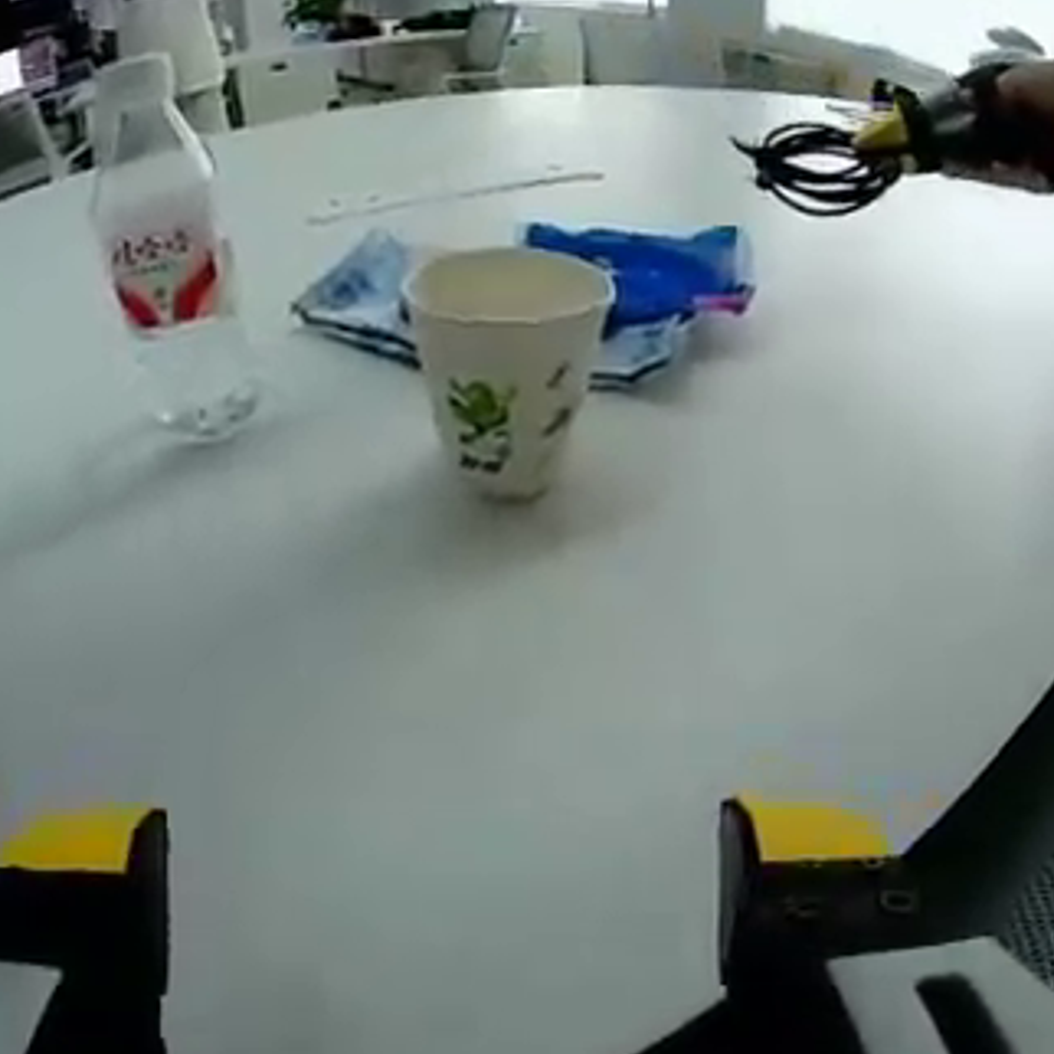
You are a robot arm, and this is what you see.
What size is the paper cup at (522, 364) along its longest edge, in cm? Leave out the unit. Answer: 9.0
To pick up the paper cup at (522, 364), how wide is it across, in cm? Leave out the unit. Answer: 6.2
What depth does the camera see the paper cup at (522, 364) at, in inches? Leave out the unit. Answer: 8.8
